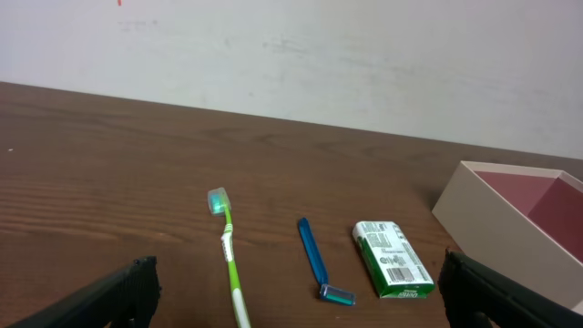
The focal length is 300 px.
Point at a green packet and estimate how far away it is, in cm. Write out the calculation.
Pixel: (399, 274)
Edges: (369, 222), (411, 297)
Size in pixels = √((411 - 369)² + (297 - 222)²) = 86 px
Physical size ≈ 8.8 cm
Distance from the camera = focal length · physical size / size in pixels = 300 · 8.8 / 86 = 30.7 cm
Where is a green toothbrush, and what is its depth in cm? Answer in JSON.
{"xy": [219, 204], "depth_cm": 34.5}
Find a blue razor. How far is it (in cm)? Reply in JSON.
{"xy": [332, 294], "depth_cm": 27.3}
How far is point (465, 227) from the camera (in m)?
0.38
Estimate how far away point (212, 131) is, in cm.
51.5
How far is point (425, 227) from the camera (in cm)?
40.7
